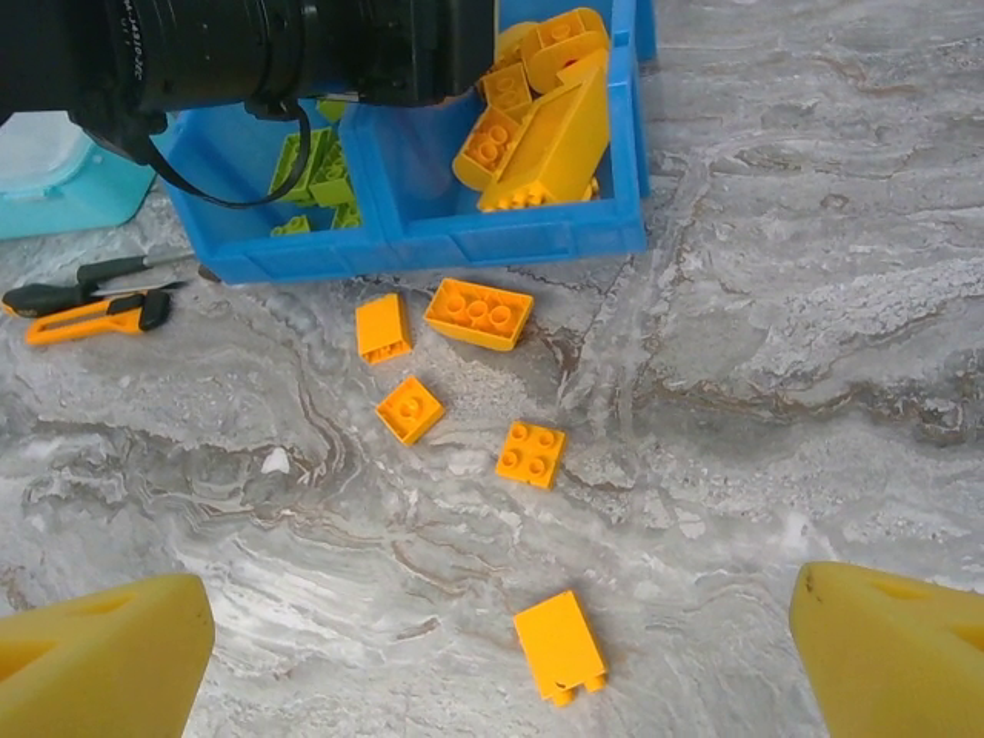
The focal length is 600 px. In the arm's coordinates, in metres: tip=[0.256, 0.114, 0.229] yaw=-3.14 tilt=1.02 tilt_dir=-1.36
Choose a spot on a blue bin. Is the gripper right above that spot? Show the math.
Blue bin: at (422, 222)
Where the gripper would land: (657, 678)
Error right in the picture: about -0.096 m
Error up in the picture: about 0.246 m
Picture right, in the arm's axes = (cos(yaw), sin(yaw)) = (cos(-3.14), sin(-3.14)) = (-1.000, -0.002)
Picture up, in the arm's axes = (-sin(yaw), cos(yaw)) = (0.002, -1.000)
Move = error right * picture right + error up * picture up = -0.096 * (-1.000, -0.002) + 0.246 * (0.002, -1.000) = (0.096, -0.246) m
Target = tip + move = (0.256, 0.114) + (0.096, -0.246) = (0.352, -0.132) m
Length of the move = sqrt(0.096^2 + (-0.246)^2) = 0.264 m
Lined up (within 0.02 m)? 0.264 >= 0.02, so no
